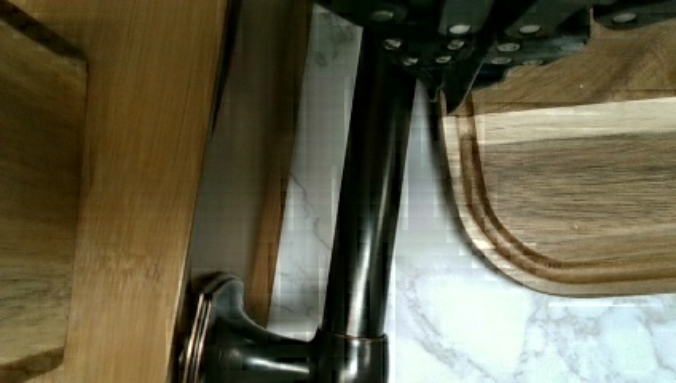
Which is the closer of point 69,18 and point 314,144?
point 69,18

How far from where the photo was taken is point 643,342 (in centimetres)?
22.9

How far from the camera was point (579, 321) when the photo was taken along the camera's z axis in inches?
9.11

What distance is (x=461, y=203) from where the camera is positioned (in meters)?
0.232

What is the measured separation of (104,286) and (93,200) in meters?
0.022

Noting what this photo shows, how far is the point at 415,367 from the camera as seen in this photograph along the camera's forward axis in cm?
23.3

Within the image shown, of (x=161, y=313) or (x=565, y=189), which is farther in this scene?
(x=565, y=189)

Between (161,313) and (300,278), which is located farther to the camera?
(300,278)

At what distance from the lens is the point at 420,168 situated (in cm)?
24.0

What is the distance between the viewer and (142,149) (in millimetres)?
125

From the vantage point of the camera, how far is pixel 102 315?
0.120 metres

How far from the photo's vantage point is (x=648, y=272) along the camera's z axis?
22.0 cm

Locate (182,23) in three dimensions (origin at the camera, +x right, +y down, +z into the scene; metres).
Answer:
(-0.042, -0.042, 0.128)

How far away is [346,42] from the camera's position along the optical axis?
0.247 metres

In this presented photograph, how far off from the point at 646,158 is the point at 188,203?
8.06 inches

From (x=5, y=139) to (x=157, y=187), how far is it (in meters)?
0.033

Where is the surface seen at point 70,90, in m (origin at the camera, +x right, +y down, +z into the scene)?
(-0.068, -0.024, 0.122)

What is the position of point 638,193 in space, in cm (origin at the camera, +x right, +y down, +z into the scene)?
(13.2, 0.3, 22.3)

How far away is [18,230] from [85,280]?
0.021 metres

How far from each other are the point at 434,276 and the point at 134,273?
149 mm
